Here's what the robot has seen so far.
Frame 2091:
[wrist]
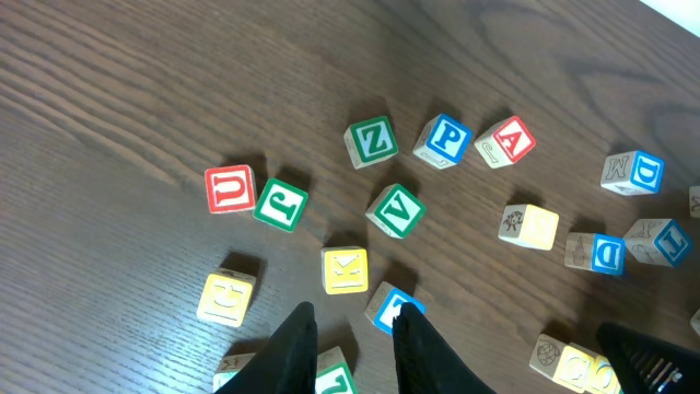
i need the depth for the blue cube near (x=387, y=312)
Around 0.255 m.
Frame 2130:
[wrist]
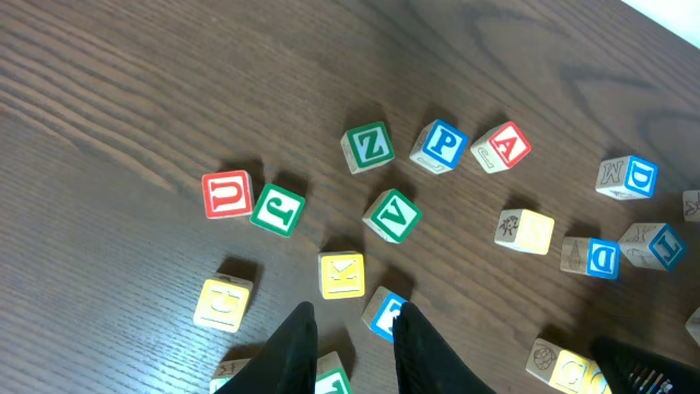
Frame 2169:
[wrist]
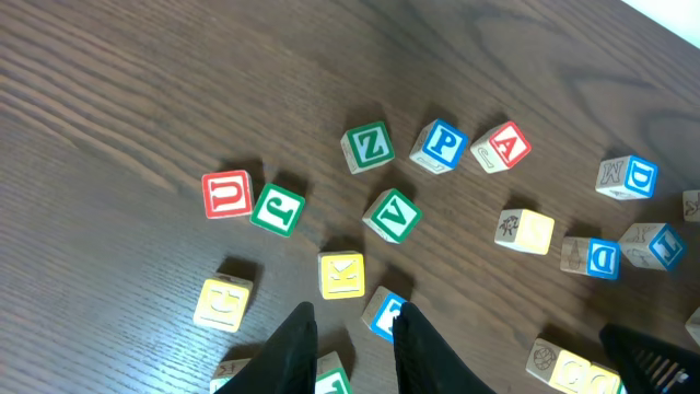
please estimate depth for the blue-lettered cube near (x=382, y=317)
Around 0.255 m.
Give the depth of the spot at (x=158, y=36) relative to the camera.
Around 0.272 m.
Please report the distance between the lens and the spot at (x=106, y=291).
Around 0.253 m.
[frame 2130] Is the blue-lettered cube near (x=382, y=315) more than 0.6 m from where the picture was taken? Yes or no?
No.
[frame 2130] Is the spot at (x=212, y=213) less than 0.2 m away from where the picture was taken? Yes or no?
No.
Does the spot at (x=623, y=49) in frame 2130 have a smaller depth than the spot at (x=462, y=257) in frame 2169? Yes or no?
No.
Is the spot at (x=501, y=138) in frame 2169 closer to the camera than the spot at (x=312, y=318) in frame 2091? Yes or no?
No.
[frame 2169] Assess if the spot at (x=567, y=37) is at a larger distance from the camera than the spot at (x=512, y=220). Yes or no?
Yes.
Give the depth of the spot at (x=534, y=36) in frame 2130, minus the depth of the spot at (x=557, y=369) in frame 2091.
0.053 m.
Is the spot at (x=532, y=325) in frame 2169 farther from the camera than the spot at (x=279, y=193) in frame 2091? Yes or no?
Yes.
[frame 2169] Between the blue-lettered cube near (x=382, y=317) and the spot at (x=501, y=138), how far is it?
Around 0.167 m.
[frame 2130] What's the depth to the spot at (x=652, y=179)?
Around 0.305 m.
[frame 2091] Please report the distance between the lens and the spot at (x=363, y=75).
Around 0.295 m.
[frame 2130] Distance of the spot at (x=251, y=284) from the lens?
Around 0.256 m.
